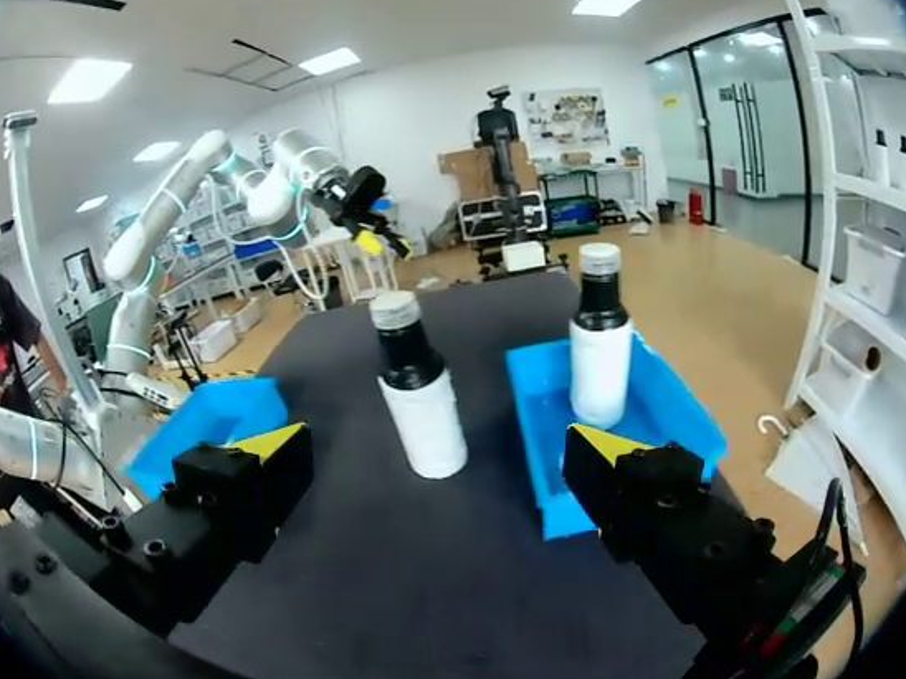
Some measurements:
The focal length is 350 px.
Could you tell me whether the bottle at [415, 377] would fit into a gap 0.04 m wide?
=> no
